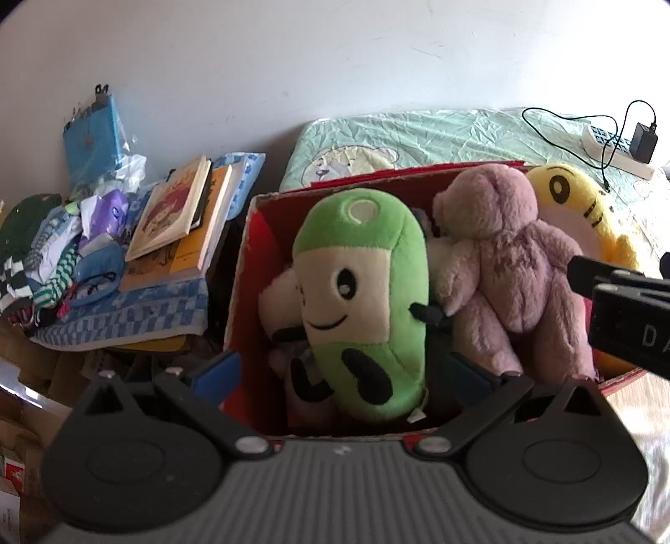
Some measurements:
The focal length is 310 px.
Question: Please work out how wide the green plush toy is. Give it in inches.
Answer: 2.5 inches

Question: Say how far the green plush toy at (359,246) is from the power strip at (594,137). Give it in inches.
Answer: 22.2 inches

